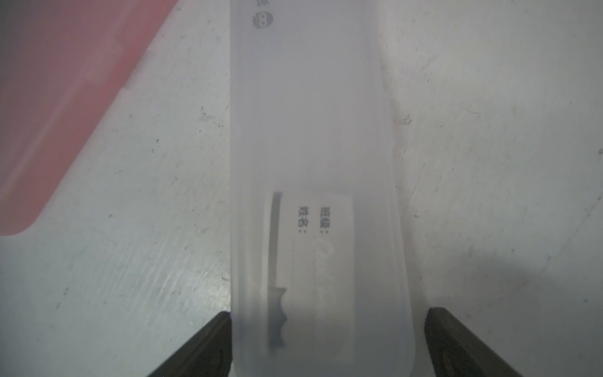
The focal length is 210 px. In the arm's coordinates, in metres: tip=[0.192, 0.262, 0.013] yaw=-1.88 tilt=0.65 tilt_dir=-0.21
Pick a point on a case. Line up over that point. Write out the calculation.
Case: at (312, 131)
Spot straight below the gripper: (321, 311)
Gap right in the picture ≈ -0.004 m
Gap up in the picture ≈ 0.085 m
Picture right, in the arm's axes = (cos(yaw), sin(yaw)) = (cos(-1.88), sin(-1.88)) = (-0.304, -0.953)
Picture up, in the arm's axes = (-sin(yaw), cos(yaw)) = (0.953, -0.304)
Move = gap right × picture right + gap up × picture up = -0.004 × (-0.304, -0.953) + 0.085 × (0.953, -0.304) = (0.082, -0.022) m
Target = tip + move = (0.192, 0.262) + (0.082, -0.022) = (0.274, 0.240) m
Distance to move = √(0.082² + (-0.022)²) = 0.085 m
Already lined up (within 0.02 m)? 0.085 ≥ 0.02, so no
